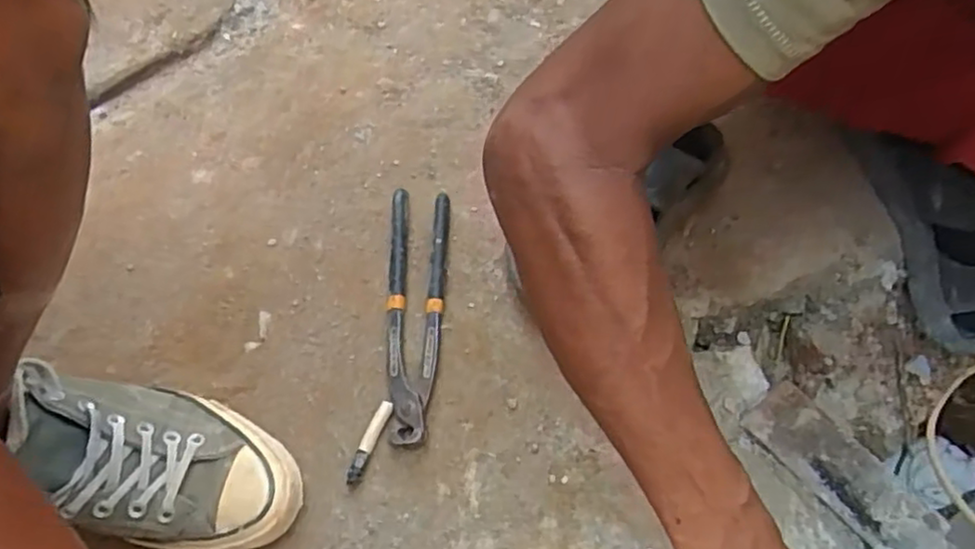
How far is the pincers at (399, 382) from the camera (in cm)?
55.3
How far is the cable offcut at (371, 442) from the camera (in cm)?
50.7
